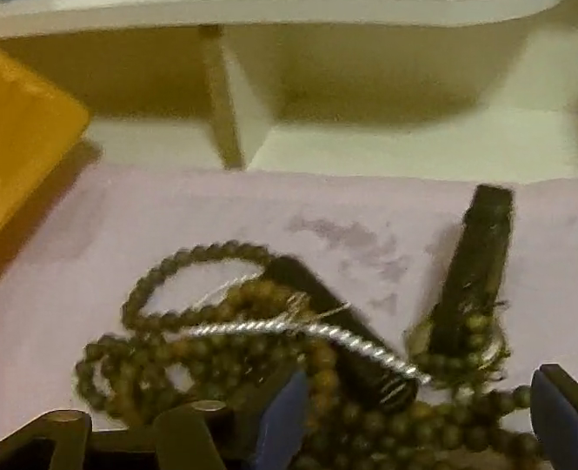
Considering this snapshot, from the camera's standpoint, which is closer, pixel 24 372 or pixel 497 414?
pixel 497 414

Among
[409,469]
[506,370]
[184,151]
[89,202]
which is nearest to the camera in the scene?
[409,469]

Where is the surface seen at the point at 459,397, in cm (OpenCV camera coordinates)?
(5.5, 5.4, 20.5)

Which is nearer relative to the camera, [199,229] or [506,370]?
[506,370]

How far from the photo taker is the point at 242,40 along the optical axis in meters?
0.34

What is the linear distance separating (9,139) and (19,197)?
8.1cm

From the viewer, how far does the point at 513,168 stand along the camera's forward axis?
33.2cm

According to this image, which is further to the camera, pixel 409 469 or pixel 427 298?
pixel 427 298

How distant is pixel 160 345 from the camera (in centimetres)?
24.5

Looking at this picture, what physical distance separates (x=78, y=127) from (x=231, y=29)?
99mm

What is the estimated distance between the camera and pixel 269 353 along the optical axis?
21.9 centimetres

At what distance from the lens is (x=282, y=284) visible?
0.24 m

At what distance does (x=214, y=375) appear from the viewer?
0.758ft

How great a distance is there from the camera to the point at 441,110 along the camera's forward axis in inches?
15.29

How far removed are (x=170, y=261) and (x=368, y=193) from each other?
0.10 meters

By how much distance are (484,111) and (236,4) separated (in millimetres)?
173

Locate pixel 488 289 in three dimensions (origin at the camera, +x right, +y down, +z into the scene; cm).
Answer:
(6.9, 1.9, 22.0)

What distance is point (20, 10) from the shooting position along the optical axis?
349 millimetres

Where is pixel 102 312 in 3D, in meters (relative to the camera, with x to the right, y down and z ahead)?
(-0.083, 0.034, 0.280)

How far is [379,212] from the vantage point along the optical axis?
307mm

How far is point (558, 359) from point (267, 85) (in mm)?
234

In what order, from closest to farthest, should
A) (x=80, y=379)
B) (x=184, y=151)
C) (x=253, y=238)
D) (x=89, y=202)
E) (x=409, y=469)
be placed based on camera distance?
1. (x=409, y=469)
2. (x=80, y=379)
3. (x=253, y=238)
4. (x=89, y=202)
5. (x=184, y=151)

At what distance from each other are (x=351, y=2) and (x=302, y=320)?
149 mm
